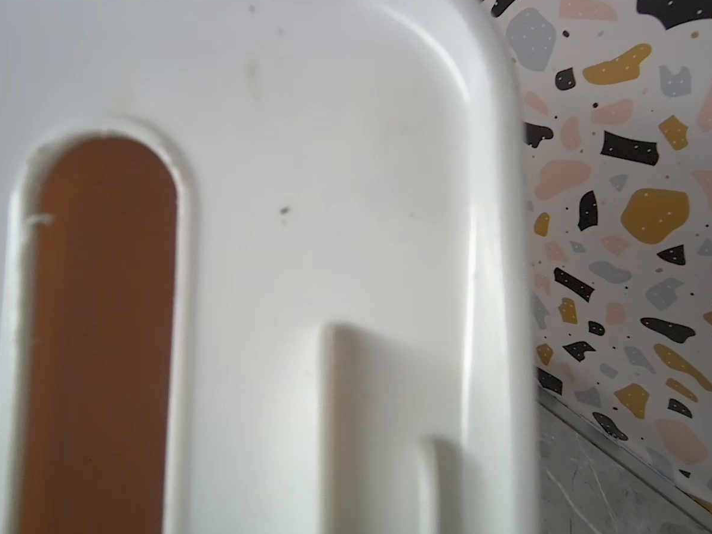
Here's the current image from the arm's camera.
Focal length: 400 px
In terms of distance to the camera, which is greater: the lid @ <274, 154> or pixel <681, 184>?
Pixel <681, 184>
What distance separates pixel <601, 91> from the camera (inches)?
16.2 inches
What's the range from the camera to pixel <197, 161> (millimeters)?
69 millimeters
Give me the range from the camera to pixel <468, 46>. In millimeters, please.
71 millimeters
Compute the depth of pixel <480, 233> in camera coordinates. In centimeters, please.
6.9 centimeters
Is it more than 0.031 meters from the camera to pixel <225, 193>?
Yes
